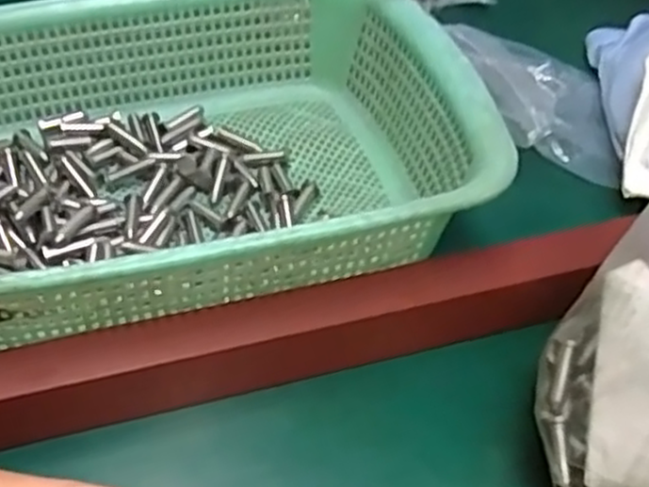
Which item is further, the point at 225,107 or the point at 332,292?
the point at 225,107

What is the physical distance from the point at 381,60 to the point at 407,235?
0.14 m

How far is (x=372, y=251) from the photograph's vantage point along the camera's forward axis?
359 mm

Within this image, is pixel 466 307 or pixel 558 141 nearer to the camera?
pixel 466 307

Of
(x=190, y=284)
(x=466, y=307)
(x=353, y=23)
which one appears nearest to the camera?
(x=190, y=284)

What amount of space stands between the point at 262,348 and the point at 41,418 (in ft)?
0.33

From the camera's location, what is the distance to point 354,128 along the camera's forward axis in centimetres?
47.9

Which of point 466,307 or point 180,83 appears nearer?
point 466,307

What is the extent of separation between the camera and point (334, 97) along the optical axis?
19.39 inches

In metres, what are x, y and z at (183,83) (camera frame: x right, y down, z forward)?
(-0.089, -0.099, 0.480)

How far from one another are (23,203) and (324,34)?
0.21 m

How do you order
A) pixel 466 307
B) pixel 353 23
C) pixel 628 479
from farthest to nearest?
1. pixel 353 23
2. pixel 466 307
3. pixel 628 479

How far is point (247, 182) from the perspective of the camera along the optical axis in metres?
0.44

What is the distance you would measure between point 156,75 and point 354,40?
0.400 feet

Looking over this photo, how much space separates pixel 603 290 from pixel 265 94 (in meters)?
0.26

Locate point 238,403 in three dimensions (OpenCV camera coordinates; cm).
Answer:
(-4.0, 7.5, 34.6)

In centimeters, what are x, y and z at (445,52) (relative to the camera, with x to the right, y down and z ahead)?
(6.0, -9.6, 40.8)

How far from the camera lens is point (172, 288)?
33.0cm

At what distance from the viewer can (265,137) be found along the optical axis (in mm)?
478

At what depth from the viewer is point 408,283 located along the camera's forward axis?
359 mm

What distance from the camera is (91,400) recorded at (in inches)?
12.24

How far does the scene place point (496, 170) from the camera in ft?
1.13

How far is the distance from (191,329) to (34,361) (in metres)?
0.07
